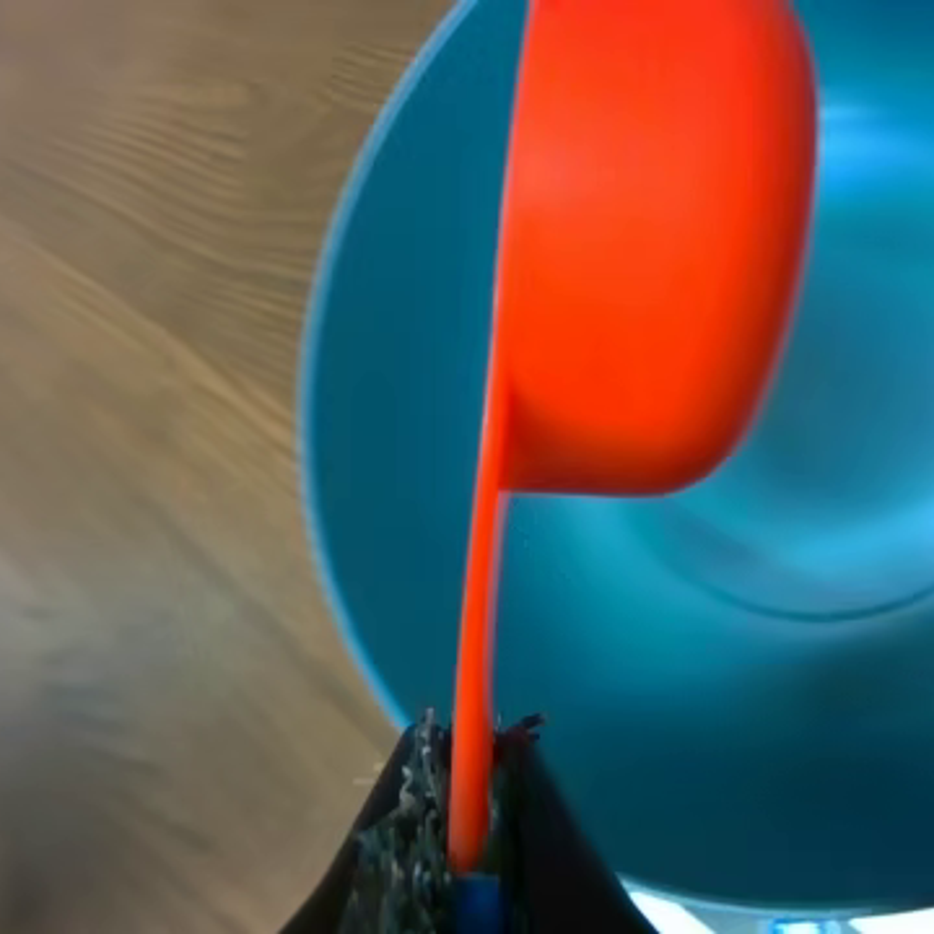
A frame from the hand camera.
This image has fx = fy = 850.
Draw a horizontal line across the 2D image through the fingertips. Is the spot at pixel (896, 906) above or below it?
below

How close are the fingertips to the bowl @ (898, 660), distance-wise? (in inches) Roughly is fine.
4 inches

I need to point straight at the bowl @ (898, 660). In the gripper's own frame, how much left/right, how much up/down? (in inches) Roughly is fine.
right by 3 inches, then down by 1 inch

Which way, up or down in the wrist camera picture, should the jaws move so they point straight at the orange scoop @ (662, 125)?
up

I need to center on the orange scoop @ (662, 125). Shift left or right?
right

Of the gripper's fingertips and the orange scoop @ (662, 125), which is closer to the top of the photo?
the orange scoop @ (662, 125)

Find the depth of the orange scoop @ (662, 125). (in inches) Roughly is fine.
3 inches

